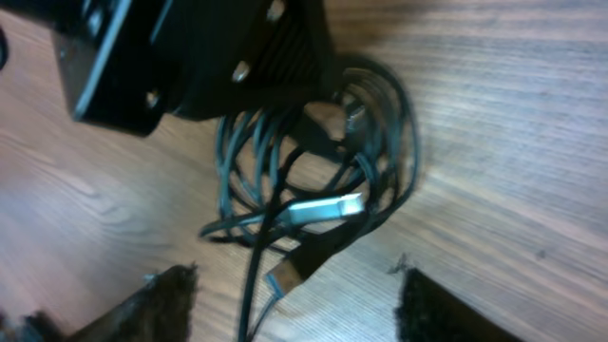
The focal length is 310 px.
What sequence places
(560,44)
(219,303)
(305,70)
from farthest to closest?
1. (219,303)
2. (560,44)
3. (305,70)

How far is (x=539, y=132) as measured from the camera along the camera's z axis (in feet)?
0.60

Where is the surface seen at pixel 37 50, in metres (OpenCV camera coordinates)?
(-0.365, -0.164, 0.423)

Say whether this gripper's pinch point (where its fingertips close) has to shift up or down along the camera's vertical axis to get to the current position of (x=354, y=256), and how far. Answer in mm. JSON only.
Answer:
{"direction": "down", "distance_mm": 31}

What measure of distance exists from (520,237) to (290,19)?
18.5cm

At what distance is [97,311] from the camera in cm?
36.8

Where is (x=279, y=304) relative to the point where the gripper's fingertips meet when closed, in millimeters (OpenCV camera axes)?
(-18, 80, 165)

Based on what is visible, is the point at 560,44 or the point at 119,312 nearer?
the point at 119,312

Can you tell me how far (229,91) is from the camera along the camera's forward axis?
0.10 meters

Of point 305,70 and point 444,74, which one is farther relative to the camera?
point 444,74

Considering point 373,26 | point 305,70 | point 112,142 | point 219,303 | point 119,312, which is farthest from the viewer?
point 112,142

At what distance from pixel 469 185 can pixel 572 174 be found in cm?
5.3

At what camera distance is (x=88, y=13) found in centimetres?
6.8

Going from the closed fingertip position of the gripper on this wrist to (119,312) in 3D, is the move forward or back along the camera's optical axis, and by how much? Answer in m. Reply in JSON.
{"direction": "back", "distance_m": 0.031}

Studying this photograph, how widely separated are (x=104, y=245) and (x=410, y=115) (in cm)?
36.7

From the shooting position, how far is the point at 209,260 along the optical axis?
293 mm

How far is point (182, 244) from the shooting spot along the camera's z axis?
30.7 centimetres

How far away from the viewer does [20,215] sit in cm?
44.6

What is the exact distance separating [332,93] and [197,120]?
0.07 metres

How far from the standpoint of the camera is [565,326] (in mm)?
178

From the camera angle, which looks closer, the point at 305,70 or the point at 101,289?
the point at 305,70

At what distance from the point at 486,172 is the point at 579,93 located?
2.54 inches

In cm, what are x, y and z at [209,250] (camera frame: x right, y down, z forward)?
(-8.7, 7.7, 29.3)

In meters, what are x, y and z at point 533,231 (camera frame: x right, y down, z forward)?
(0.140, 0.037, 0.184)

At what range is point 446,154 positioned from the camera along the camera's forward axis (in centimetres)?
20.4

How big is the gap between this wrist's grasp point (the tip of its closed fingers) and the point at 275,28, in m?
0.08
